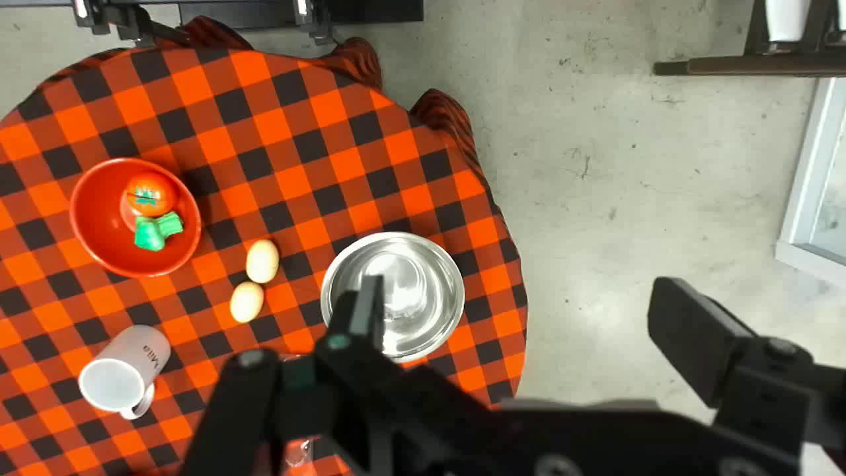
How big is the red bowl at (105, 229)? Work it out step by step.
Real span ≈ 15.4 cm
Opposite edges: (94, 258), (176, 177)
Span in the image = sqrt((176 - 94)^2 + (258 - 177)^2) = 115 px
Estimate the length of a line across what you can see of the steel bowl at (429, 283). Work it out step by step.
Real span ≈ 19.1 cm
Opposite edges: (335, 258), (456, 325)
Span in the image = sqrt((456 - 335)^2 + (325 - 258)^2) = 138 px
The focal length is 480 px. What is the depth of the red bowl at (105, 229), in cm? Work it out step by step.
Depth = focal length * real span / span in the image = 480 * 15.4 / 115 = 64.3 cm
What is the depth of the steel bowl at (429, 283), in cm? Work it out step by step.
Depth = focal length * real span / span in the image = 480 * 19.1 / 138 = 66.4 cm
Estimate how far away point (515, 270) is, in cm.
74.7
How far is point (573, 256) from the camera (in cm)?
152.7
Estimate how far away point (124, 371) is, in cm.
64.4
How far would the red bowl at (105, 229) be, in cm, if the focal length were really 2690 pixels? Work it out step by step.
Depth = focal length * real span / span in the image = 2690 * 15.4 / 115 = 360.2 cm
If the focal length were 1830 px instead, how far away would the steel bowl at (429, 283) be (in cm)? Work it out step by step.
Depth = focal length * real span / span in the image = 1830 * 19.1 / 138 = 253.3 cm
